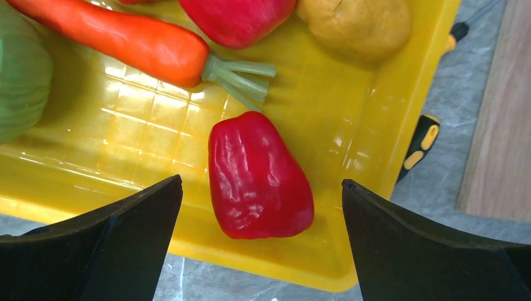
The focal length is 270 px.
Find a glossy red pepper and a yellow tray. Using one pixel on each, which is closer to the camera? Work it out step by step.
Glossy red pepper: at (260, 190), depth: about 17.6 cm
Yellow tray: at (118, 136), depth: about 21.9 cm
Comparison: 17.6 < 21.9
Answer: glossy red pepper
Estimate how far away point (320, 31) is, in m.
0.194
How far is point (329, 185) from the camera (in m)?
0.246
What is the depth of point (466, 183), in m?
0.261
